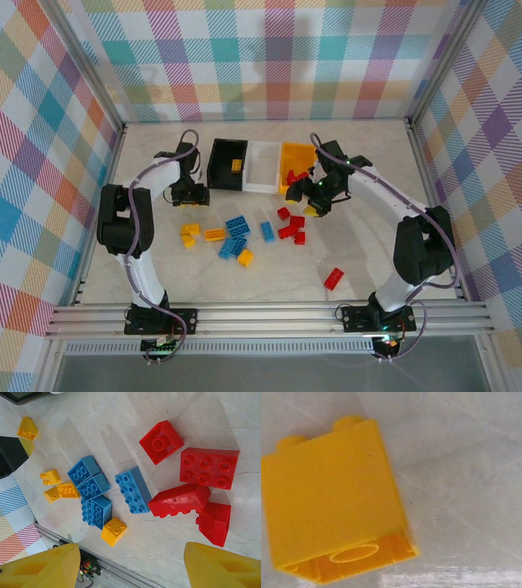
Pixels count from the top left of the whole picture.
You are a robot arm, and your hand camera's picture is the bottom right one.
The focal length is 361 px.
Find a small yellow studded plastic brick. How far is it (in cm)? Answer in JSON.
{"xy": [330, 501], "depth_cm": 8.3}
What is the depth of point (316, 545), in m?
0.081
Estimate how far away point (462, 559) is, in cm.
11.5
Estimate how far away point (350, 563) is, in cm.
10.0
